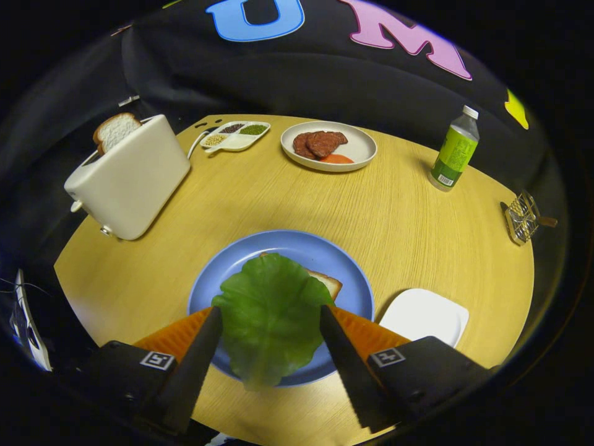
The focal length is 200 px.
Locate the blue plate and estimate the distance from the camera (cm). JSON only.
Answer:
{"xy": [354, 272], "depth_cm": 21.8}

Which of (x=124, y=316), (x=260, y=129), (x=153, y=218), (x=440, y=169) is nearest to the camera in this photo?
(x=124, y=316)

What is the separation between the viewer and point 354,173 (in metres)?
0.37

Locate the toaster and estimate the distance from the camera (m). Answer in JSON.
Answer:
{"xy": [131, 179], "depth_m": 0.223}

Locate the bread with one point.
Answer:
(328,282)

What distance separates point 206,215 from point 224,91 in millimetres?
591

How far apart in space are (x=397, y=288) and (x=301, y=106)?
0.61 meters

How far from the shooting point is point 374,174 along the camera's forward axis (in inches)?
14.48

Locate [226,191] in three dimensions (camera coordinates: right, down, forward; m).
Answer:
(-0.122, -0.066, 0.339)

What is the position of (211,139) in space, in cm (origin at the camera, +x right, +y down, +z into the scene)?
(-20.5, -24.3, 43.6)

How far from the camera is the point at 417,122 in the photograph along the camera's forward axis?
44.9 centimetres

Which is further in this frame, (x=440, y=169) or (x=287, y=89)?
(x=287, y=89)

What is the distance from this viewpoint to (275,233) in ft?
0.81

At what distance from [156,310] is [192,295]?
0.09 metres

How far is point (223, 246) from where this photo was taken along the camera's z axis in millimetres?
268

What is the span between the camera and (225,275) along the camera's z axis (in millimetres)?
227

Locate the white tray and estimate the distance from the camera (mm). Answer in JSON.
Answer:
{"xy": [426, 316], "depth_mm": 196}

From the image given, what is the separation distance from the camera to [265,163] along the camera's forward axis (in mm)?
388

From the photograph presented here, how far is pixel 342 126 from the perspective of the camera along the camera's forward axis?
445 mm

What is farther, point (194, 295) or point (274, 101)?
point (274, 101)

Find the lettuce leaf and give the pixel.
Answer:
(271, 319)

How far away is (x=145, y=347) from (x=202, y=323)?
47 mm
